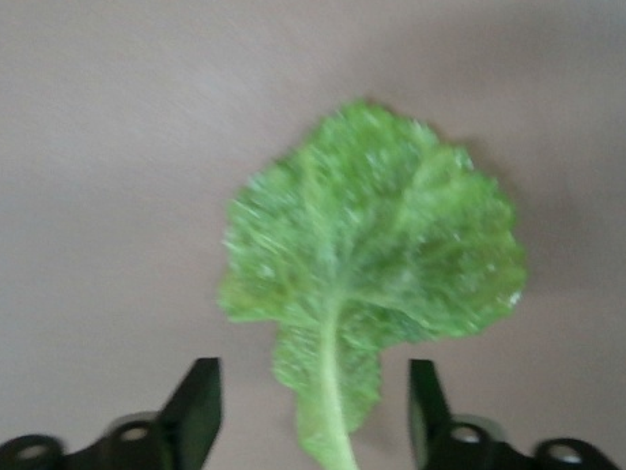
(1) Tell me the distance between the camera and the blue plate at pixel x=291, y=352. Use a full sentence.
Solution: I don't see the blue plate anywhere in the frame.
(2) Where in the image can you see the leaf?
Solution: x=369, y=252
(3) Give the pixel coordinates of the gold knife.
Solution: There isn't a gold knife in this view.
